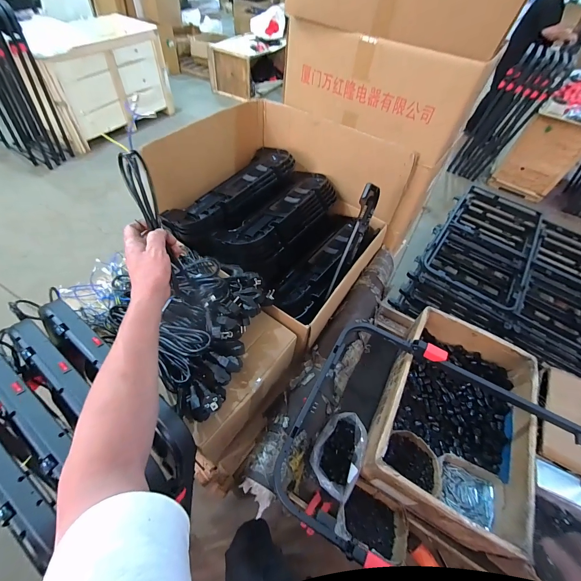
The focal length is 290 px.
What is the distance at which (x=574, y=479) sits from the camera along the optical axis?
0.752 meters

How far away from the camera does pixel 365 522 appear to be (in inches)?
28.70

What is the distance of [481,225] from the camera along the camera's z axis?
83.31 inches

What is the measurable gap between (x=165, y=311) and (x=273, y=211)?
43.5 cm

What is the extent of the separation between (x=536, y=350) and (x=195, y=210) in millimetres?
1682

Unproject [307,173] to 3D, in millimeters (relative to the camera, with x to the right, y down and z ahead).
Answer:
(62, -441, 1096)

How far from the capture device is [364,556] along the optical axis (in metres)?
0.516

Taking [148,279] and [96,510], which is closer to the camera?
[96,510]

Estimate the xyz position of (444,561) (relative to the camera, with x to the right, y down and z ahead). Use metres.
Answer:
(0.378, 0.665, 0.734)

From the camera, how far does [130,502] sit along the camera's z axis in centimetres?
29.0

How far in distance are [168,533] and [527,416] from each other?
898mm

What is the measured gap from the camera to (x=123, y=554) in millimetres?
243

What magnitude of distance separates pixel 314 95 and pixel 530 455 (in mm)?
1128

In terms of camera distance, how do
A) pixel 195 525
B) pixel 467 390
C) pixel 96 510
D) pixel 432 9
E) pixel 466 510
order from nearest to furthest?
pixel 96 510, pixel 432 9, pixel 466 510, pixel 467 390, pixel 195 525

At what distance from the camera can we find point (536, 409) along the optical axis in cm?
72.7

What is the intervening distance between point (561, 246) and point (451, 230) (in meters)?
0.741

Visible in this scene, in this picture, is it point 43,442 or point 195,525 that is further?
point 195,525

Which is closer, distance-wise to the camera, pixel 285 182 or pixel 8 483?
pixel 8 483

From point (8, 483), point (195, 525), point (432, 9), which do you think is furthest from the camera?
point (195, 525)

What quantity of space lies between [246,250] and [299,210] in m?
0.205

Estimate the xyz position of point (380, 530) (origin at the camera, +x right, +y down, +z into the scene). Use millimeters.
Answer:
(223, 591, 736)

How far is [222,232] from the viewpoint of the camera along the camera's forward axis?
84.9cm

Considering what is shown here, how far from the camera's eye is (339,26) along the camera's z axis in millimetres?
747
